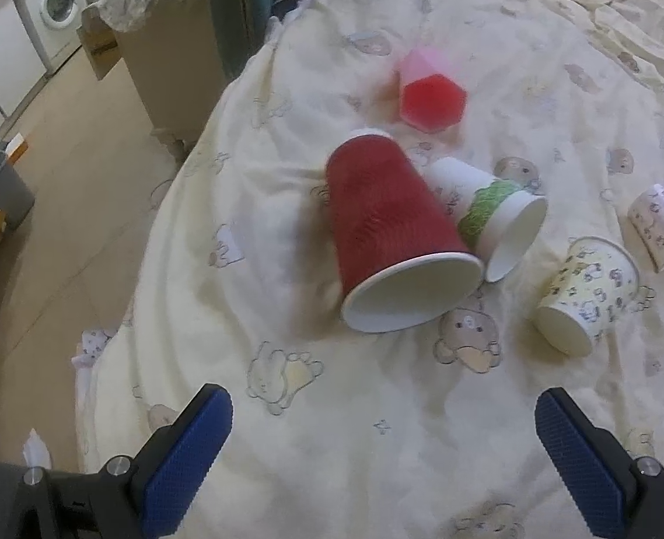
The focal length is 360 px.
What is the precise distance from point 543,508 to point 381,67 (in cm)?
41.8

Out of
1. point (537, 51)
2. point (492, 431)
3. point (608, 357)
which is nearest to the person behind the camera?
point (492, 431)

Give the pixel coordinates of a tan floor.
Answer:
[65, 203]

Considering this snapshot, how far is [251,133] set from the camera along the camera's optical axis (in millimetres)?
280

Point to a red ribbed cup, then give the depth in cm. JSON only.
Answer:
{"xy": [390, 229], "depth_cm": 18.6}

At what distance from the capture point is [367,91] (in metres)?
0.326

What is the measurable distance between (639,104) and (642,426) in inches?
19.22

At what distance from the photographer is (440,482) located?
0.556ft

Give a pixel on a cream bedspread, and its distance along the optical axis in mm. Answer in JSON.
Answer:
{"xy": [392, 466], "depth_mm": 176}

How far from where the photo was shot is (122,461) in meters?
0.069

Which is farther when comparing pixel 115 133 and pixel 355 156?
pixel 115 133

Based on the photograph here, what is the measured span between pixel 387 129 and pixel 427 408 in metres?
0.254

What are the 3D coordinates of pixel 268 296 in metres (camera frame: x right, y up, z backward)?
(-0.041, -0.017, -0.228)

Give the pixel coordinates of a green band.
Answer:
(488, 211)

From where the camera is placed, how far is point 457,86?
0.930 feet

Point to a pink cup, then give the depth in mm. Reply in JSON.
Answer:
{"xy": [431, 94], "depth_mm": 295}

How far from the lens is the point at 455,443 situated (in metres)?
0.186

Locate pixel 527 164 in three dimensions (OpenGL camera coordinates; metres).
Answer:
(0.183, 0.104, -0.298)

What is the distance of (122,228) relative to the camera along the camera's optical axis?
2.969ft

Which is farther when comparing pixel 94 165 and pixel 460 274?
pixel 94 165

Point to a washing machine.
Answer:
(58, 4)

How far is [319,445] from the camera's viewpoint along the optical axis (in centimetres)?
18.4

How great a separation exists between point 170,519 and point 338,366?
0.162 meters
